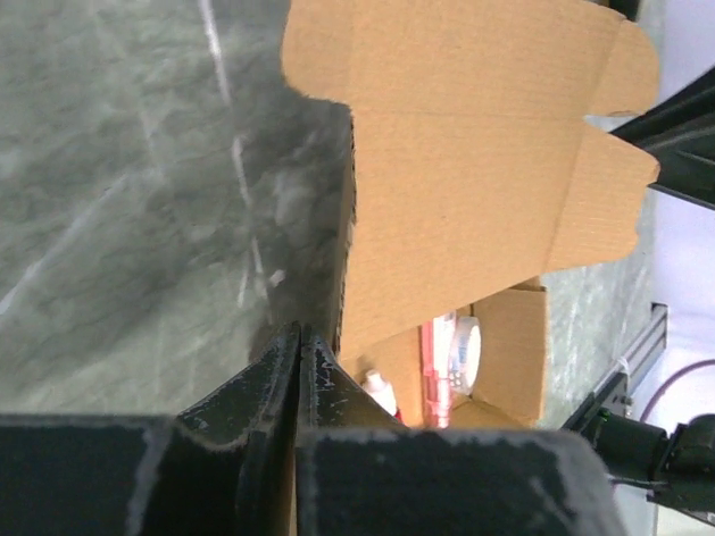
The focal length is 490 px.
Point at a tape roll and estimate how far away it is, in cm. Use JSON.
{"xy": [465, 349], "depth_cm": 29.6}
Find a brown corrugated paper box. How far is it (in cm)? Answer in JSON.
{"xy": [501, 187], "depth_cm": 22.2}
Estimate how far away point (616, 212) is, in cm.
26.4
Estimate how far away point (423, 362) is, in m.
0.30
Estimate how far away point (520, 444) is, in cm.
3.3
